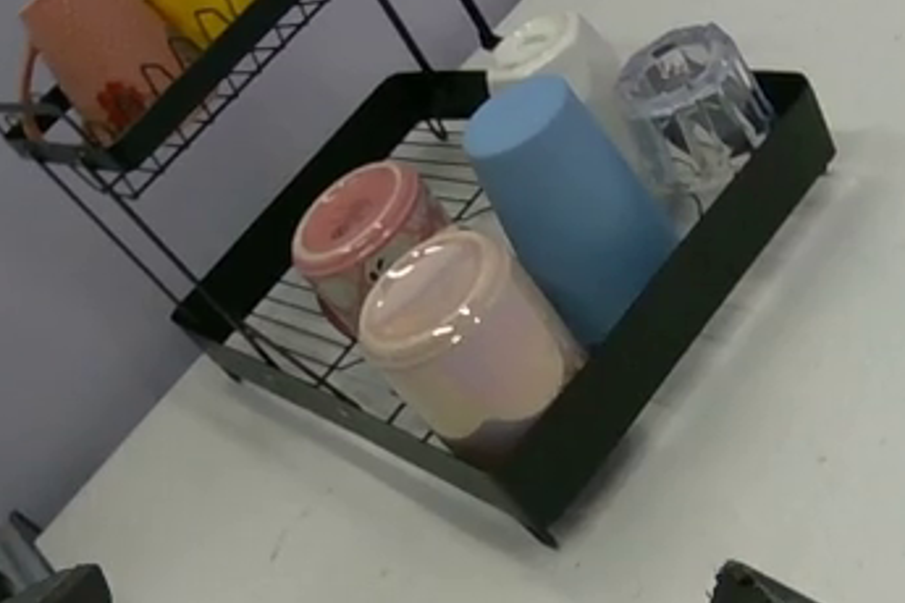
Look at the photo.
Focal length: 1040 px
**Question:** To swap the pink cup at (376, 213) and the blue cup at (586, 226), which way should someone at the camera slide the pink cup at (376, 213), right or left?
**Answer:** Right.

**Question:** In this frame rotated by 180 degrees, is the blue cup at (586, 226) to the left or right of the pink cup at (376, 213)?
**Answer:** Left.

